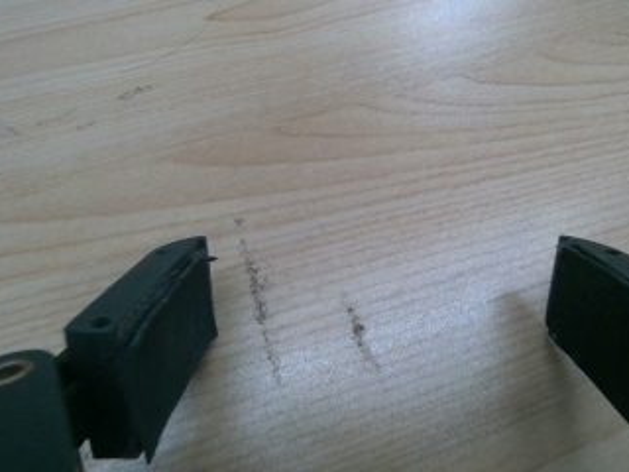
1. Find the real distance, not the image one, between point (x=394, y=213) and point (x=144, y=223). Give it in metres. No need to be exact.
0.07 m
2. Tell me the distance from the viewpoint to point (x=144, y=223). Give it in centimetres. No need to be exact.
11 cm
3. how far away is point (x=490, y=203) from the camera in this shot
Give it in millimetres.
115 mm
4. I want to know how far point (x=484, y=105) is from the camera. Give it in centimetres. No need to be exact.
13 cm
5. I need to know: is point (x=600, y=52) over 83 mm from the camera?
Yes
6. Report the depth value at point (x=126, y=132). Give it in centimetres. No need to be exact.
13 cm
